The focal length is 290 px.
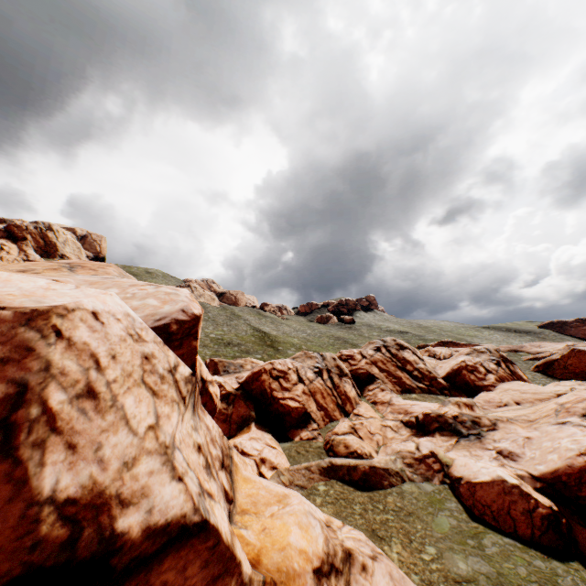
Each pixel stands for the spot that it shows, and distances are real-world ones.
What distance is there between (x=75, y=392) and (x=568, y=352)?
67251mm

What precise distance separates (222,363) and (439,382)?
31.5 metres

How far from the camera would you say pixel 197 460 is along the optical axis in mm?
8938

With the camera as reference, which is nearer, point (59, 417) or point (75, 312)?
point (59, 417)

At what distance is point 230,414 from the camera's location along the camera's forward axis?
28.9 metres

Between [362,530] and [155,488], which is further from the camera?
[362,530]

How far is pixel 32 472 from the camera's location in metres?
5.18

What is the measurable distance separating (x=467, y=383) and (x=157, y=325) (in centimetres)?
4431

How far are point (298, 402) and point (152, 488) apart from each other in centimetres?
2509

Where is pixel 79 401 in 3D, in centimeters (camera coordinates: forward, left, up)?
(623, 455, -231)

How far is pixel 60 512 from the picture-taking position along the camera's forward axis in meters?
5.21

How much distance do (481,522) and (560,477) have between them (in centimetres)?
610

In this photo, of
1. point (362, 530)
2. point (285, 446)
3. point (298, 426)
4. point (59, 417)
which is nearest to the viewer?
point (59, 417)

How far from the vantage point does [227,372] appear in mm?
40125

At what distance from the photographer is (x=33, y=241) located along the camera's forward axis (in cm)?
7681

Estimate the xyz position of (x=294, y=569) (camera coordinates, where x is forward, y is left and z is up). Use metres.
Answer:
(9.46, -0.04, -8.94)

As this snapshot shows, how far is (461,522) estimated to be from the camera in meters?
18.8

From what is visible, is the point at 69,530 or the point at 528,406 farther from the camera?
the point at 528,406

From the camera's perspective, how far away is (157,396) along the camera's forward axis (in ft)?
27.0

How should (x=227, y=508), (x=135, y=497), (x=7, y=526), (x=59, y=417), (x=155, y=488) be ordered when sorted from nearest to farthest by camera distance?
1. (x=7, y=526)
2. (x=59, y=417)
3. (x=135, y=497)
4. (x=155, y=488)
5. (x=227, y=508)

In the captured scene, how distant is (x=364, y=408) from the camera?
3500cm

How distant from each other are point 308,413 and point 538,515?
721 inches

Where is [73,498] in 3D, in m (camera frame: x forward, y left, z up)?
(5.45, 4.08, -3.82)
